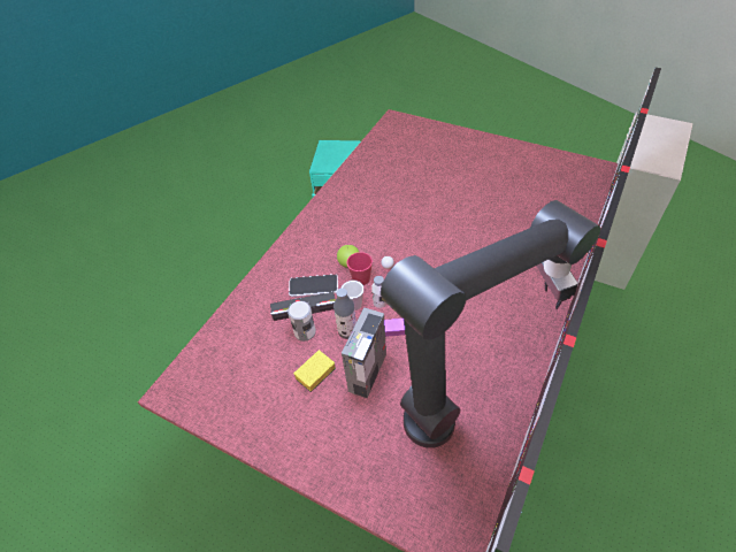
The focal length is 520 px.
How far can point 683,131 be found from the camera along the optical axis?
229.3 centimetres

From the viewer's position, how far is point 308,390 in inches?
57.32

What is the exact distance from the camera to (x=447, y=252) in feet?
5.804

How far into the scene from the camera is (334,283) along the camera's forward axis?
1698mm

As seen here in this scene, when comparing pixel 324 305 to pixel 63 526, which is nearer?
pixel 324 305

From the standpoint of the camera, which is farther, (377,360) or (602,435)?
(602,435)

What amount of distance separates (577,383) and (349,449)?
1388 mm

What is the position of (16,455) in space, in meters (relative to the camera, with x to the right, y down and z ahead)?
(-1.527, 0.782, 2.246)

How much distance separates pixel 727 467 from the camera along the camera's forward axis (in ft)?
6.707

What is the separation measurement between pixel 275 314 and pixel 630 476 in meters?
1.552

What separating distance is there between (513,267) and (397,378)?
1.934ft

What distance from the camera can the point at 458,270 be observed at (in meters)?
0.929

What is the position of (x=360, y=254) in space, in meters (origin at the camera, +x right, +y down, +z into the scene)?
(-0.024, -0.069, 1.677)

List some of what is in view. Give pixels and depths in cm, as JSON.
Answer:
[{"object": "sponge", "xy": [314, 370], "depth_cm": 145.9}, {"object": "cup", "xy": [360, 263], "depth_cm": 170.3}, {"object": "box", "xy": [365, 352], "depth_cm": 128.9}]

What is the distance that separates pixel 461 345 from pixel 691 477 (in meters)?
1.257

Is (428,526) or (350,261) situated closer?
(428,526)

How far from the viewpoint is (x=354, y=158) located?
84.26 inches

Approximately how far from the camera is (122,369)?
8.201 feet
